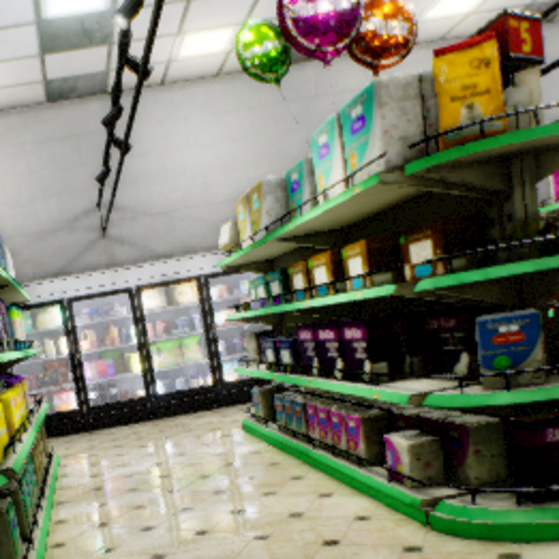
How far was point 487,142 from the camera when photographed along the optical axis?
3.66m

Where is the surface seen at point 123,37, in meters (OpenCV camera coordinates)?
(-1.12, -1.63, 5.07)

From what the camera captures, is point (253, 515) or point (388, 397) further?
point (253, 515)

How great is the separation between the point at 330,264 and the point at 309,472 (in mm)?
1685

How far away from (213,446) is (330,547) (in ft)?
11.9

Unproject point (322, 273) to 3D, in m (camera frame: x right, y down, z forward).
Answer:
(0.26, -0.01, 5.16)

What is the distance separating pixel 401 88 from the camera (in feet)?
13.5

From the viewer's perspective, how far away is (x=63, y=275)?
10.6 m

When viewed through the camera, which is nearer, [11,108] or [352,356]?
[352,356]

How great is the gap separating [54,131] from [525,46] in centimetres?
830

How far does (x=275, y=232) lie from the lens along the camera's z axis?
575cm

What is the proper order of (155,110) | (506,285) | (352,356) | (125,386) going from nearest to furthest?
(506,285), (352,356), (125,386), (155,110)

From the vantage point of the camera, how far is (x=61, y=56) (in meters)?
9.32

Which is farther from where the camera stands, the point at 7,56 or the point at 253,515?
the point at 7,56

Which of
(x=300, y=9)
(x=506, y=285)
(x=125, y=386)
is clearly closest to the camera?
(x=506, y=285)

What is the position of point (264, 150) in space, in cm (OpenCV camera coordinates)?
(-35, -192, 1171)

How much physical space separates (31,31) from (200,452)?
535 centimetres

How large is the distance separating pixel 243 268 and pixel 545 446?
15.4 feet

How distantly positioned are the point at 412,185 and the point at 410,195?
0.86m

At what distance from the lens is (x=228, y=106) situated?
11598 mm

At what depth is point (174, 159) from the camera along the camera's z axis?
11284mm

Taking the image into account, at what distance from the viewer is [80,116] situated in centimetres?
1092

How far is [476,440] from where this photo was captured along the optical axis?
160 inches
